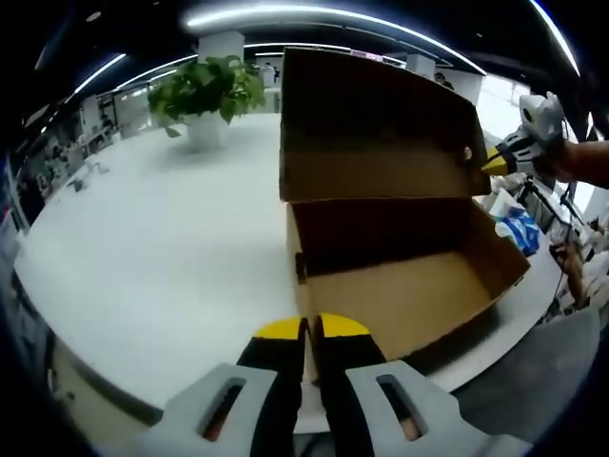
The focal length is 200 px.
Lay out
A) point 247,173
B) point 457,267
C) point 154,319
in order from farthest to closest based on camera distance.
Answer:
point 247,173 → point 457,267 → point 154,319

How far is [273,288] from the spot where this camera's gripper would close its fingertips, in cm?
10.8

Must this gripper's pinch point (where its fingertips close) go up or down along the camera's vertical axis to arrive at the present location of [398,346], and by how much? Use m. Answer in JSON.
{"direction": "down", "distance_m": 0.070}

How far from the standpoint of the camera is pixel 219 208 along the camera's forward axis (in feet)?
1.066

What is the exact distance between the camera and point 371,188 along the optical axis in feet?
0.672

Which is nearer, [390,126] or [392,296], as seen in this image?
[390,126]

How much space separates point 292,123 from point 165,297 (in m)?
0.246

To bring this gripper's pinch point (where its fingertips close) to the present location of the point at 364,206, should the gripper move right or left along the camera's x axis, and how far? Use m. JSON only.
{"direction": "right", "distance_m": 0.059}

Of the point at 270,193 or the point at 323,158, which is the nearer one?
the point at 323,158

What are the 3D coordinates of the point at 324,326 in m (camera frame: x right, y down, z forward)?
(0.007, 0.051, 0.094)

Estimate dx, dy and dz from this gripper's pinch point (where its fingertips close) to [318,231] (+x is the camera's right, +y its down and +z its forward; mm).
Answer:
(9, -46, 82)

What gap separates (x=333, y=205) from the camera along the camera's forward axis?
0.202 m

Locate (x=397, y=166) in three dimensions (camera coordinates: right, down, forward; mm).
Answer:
(94, -67, 199)

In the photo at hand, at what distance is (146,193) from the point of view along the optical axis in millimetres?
350

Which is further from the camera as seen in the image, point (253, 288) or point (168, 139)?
point (168, 139)

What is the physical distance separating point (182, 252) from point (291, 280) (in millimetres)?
166

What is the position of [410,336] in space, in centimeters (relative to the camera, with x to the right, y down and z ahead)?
(10.4, 11.5, 17.0)

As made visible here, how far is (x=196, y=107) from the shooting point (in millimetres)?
390

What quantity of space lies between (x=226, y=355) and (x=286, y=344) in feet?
0.419

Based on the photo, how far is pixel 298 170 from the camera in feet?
0.590

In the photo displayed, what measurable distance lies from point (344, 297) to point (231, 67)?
1.948 feet

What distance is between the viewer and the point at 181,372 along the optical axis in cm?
12.9

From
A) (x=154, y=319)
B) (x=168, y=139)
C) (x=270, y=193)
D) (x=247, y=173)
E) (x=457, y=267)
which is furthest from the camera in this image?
(x=168, y=139)

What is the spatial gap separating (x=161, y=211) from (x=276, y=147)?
14.69 inches

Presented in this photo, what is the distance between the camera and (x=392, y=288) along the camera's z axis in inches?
8.43

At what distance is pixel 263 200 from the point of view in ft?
1.144

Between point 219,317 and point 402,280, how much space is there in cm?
21.8
